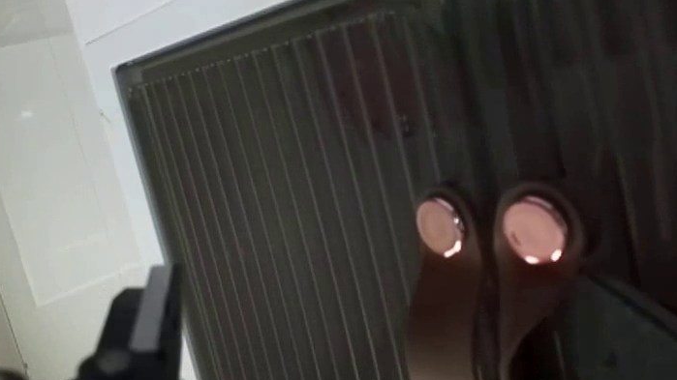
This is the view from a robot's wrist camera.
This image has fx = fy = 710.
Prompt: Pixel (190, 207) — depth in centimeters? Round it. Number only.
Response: 30

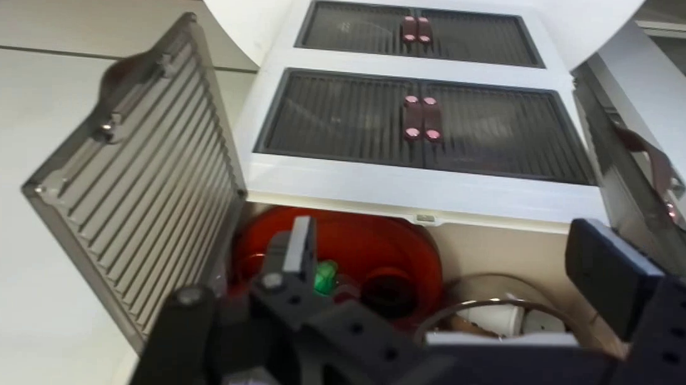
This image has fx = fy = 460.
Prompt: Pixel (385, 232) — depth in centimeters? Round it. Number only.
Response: 52

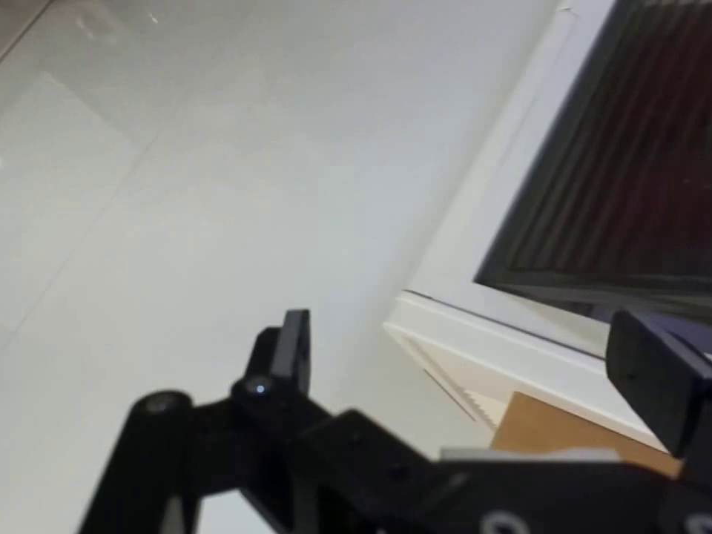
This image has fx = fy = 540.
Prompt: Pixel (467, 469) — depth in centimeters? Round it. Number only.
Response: 9

